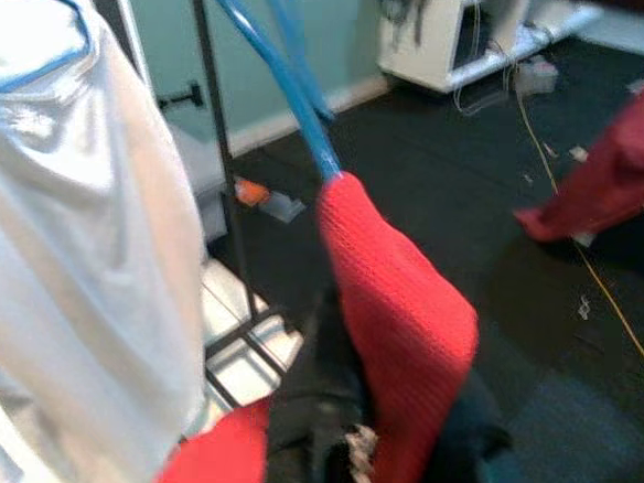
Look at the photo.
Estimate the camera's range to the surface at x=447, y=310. About 6.2 centimeters.
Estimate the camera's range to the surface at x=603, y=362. About 95.5 centimeters.
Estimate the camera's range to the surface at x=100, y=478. About 53.2 centimeters.
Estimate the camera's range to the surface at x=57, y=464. About 47.9 centimeters.
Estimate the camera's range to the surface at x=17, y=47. About 37.3 centimeters.
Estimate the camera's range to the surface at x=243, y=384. About 93.8 centimeters.
